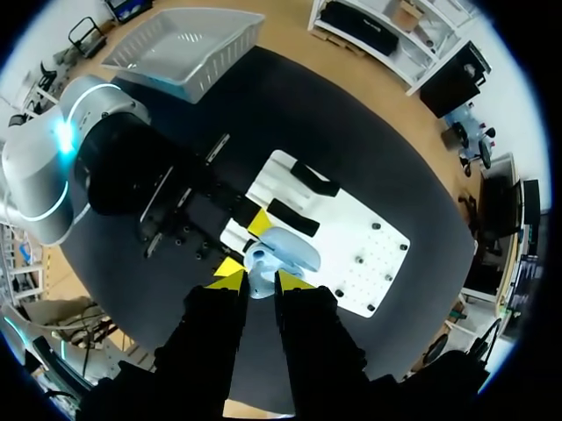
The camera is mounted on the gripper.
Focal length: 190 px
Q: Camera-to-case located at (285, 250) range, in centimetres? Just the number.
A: 12.4
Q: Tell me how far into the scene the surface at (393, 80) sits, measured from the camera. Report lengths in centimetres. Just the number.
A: 117.2
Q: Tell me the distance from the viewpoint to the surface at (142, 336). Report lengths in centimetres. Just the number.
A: 23.1
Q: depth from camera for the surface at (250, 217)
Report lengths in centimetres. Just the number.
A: 13.7
